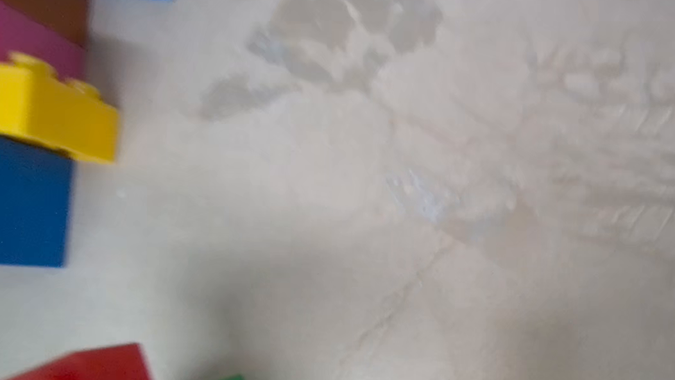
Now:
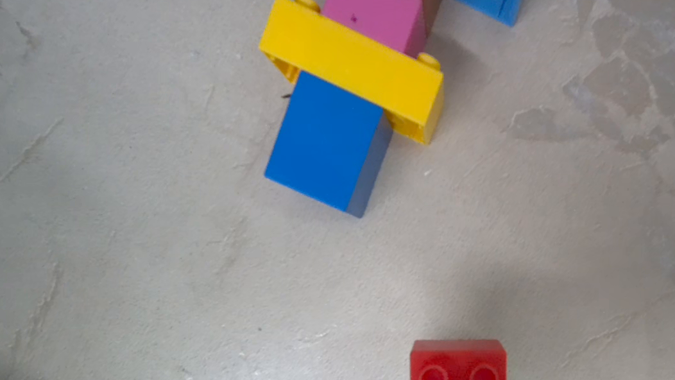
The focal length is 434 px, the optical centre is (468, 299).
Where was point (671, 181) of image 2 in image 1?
[407, 109]
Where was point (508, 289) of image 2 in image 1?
[244, 300]
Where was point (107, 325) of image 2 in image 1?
out of view
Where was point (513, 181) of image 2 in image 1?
[218, 172]
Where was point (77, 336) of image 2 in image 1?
out of view
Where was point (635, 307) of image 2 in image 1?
[405, 279]
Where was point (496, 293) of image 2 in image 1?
[232, 309]
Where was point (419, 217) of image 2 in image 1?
[125, 246]
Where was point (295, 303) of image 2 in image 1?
out of view
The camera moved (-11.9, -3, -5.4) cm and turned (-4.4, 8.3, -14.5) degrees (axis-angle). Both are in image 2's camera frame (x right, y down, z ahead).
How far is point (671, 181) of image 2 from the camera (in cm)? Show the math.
Match in image 1: (407, 109)
Lens distortion: small, but non-square pixels can throw off triangulation
Depth ≈ 20.0 cm
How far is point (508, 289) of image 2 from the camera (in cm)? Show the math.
Match in image 1: (244, 300)
Lens distortion: small
Corrected for the turn = (244, 300) rotated by (4.4, -8.3, 14.5) degrees = (168, 195)
Parallax in x = 168 - 508 = -340 px
Pixels from centre = 168 - 468 = -300 px
Depth = (focal length × move right - pixels from centre × move ahead) / parallax = (434 × (-11.9) - (-300) × (-5.4)) / (-340) = (-5164.6 - 1620) / (-340) = -6784.6 / (-340) = 20.0 cm
